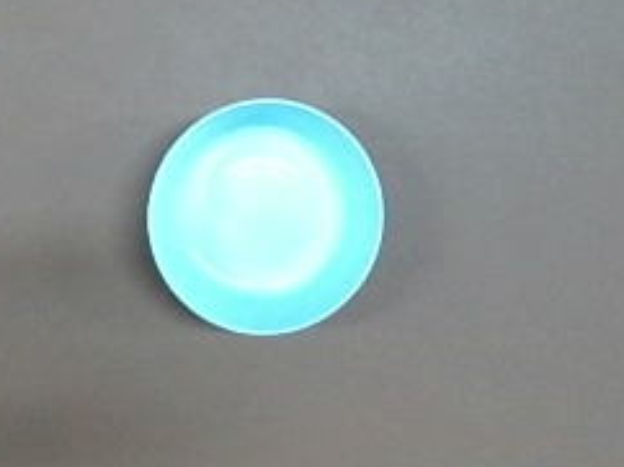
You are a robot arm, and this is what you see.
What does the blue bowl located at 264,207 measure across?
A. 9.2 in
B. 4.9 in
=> B.
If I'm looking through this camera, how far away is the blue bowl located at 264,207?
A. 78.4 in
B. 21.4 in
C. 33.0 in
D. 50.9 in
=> B.
